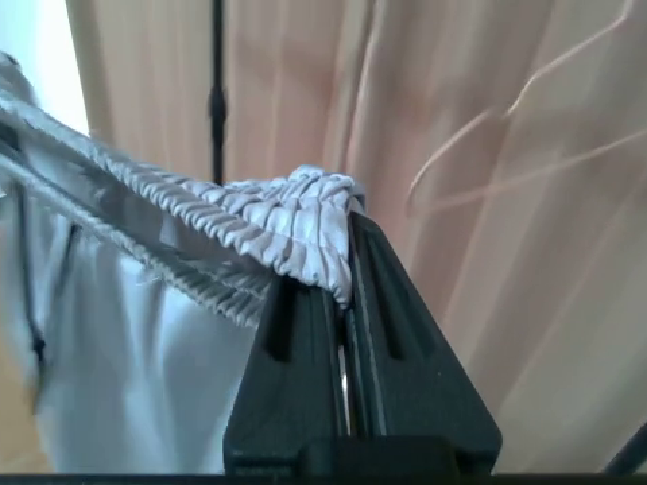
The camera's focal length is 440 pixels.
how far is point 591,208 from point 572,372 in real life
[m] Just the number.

0.334

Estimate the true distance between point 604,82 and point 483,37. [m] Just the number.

0.172

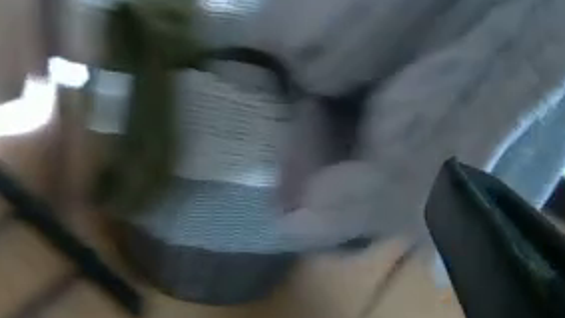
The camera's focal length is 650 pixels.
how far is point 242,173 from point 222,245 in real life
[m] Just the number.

0.157

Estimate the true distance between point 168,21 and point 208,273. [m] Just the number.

0.425

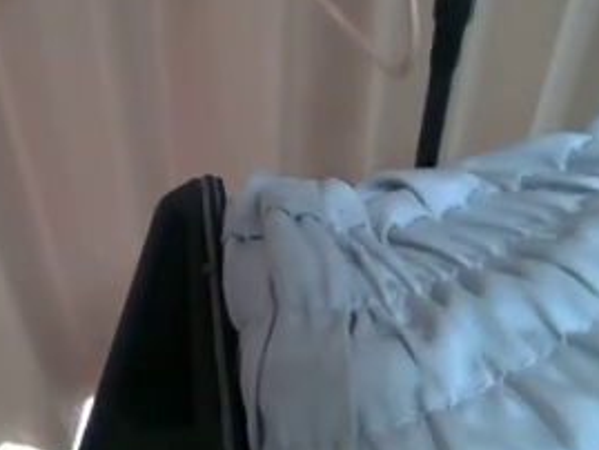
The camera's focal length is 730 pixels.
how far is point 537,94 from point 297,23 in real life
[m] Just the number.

0.512

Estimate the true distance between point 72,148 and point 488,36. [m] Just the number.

0.623

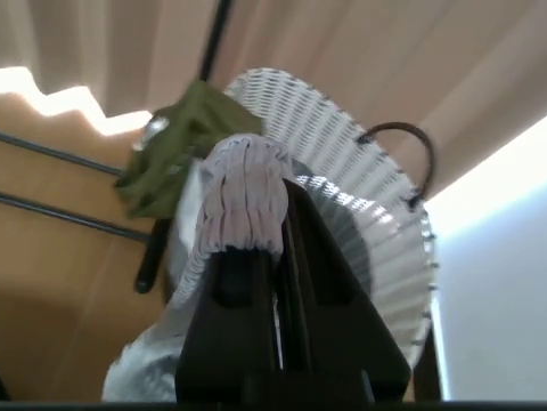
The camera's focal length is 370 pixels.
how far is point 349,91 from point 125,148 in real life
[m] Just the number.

0.566

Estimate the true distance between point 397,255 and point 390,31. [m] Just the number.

0.464

